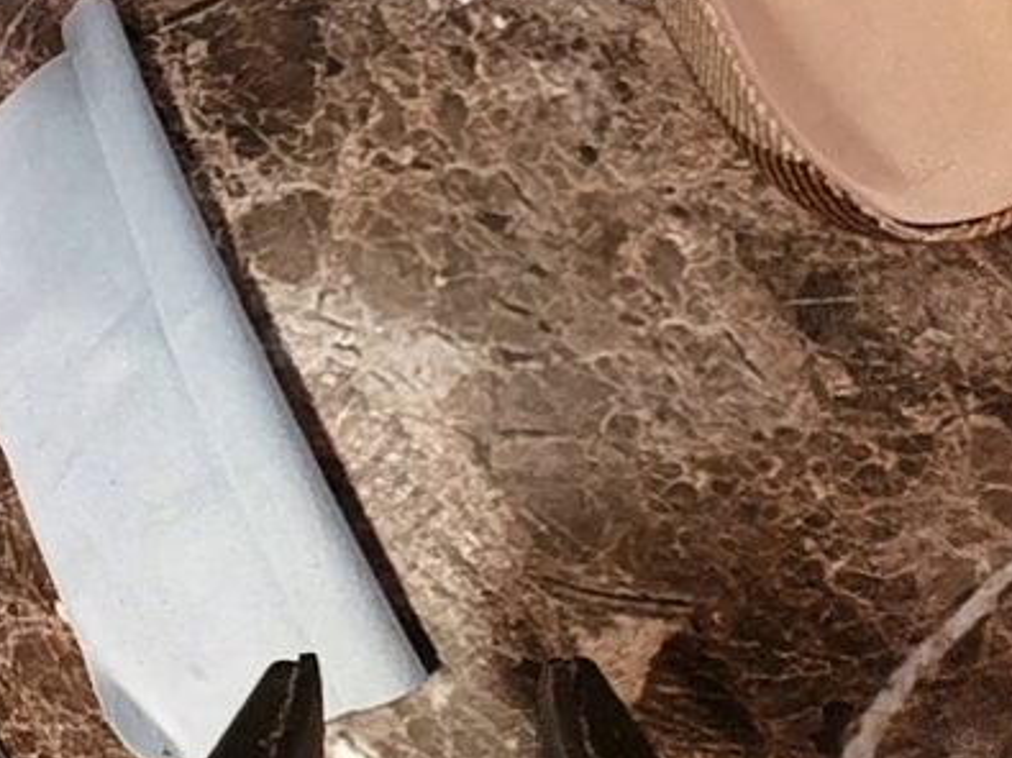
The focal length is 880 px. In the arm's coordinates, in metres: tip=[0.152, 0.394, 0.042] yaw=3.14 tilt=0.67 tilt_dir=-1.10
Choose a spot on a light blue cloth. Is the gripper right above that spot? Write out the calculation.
Light blue cloth: pixel (190, 531)
Going straight down, the gripper lands at: (504, 627)
Error right in the picture ≈ -0.055 m
Error up in the picture ≈ 0.012 m
Picture right, in the arm's axes = (cos(yaw), sin(yaw)) = (cos(3.14), sin(3.14)) = (-1.000, 0.002)
Picture up, in the arm's axes = (-sin(yaw), cos(yaw)) = (-0.002, -1.000)
Move = error right · picture right + error up · picture up = -0.055 · (-1.000, 0.002) + 0.012 · (-0.002, -1.000) = (0.055, -0.012) m
New position = tip + move = (0.152, 0.394) + (0.055, -0.012) = (0.207, 0.382) m
Length of the move = √(0.055² + (-0.012)²) = 0.056 m
Lined up (within 0.02 m)? 0.056 ≥ 0.02, so no
